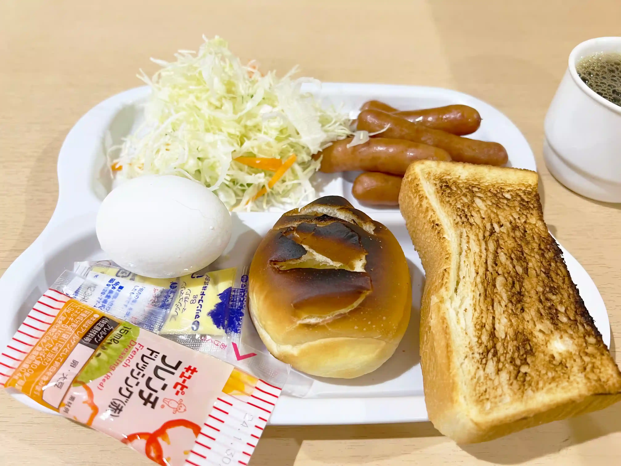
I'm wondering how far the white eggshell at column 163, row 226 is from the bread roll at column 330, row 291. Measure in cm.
7.3 cm
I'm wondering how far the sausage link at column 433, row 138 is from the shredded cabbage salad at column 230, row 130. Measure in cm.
11.1 cm
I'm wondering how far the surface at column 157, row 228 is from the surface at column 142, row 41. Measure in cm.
22.6 cm
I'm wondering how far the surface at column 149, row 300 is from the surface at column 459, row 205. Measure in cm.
14.6 cm
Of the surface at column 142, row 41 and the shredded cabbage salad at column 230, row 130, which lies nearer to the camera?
the shredded cabbage salad at column 230, row 130
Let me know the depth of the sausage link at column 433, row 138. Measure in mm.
275 mm
